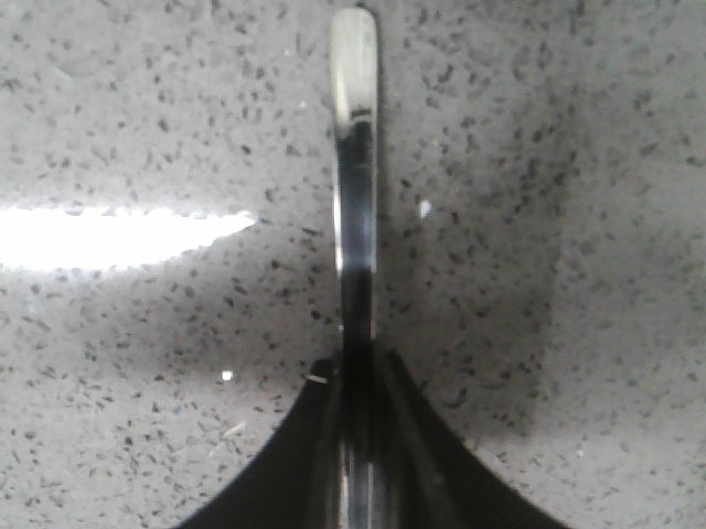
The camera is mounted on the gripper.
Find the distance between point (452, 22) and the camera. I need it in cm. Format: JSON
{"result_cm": 10.4}
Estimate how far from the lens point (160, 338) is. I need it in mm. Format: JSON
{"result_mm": 120}
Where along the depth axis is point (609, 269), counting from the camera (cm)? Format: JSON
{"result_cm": 12.1}
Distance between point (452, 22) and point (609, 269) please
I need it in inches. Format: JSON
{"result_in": 2.5}
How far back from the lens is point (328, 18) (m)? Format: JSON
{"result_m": 0.102}
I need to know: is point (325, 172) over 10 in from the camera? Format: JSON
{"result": false}
